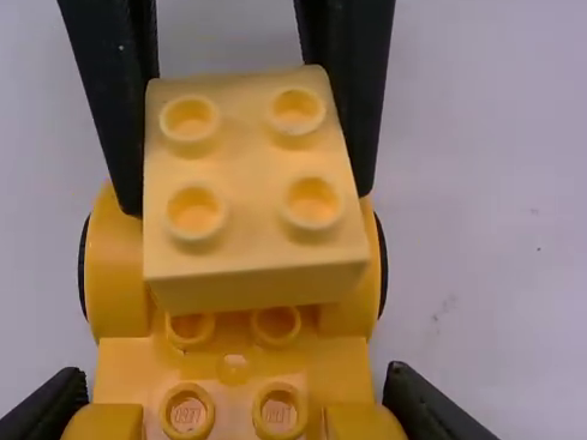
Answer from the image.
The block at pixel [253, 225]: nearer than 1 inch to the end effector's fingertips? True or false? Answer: False.
